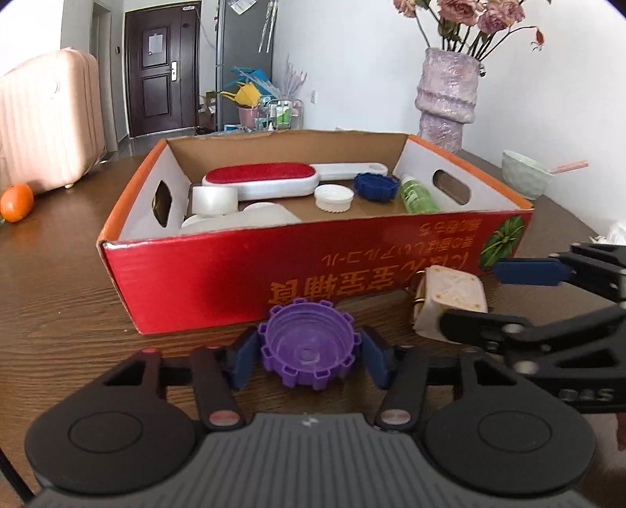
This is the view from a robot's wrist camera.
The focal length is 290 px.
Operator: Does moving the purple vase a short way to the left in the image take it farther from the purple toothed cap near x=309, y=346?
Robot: no
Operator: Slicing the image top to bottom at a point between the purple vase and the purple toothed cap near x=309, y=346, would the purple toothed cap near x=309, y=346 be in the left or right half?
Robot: left
